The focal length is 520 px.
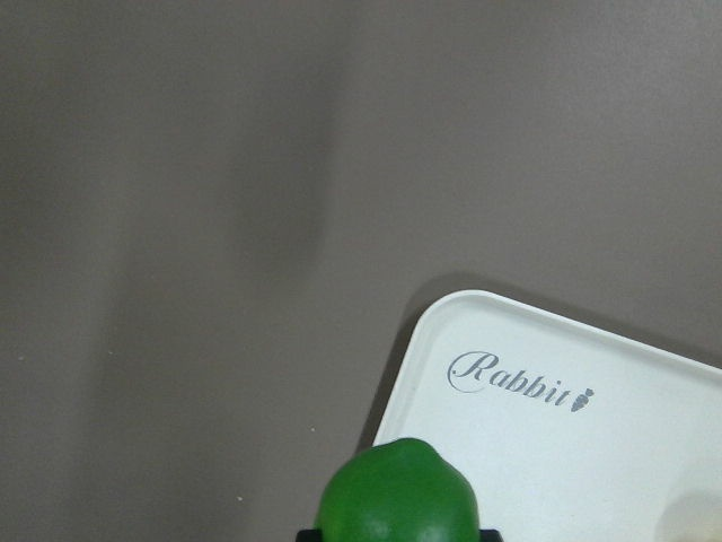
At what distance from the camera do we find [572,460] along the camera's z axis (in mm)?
322

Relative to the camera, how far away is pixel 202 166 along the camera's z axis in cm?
30.4

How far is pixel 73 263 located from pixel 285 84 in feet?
0.536

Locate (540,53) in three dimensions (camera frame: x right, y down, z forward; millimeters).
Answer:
(102, -125, 298)

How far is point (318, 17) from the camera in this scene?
0.296 m

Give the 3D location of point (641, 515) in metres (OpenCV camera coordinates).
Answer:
(0.174, 0.150, 0.325)

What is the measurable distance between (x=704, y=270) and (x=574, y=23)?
0.164 meters

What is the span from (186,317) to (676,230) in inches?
11.60

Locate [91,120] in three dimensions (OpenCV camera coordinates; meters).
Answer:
(-0.155, -0.088, 0.301)

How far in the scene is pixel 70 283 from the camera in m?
0.311

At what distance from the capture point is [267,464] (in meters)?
0.323

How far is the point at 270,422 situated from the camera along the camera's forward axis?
0.320 meters

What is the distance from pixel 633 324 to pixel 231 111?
0.880 ft

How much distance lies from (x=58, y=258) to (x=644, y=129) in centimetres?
35.1

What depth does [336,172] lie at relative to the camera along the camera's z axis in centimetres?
30.5

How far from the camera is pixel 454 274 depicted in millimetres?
311

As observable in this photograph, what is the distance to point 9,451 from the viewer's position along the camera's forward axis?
1.057 feet

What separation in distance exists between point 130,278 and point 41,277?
5.3 cm
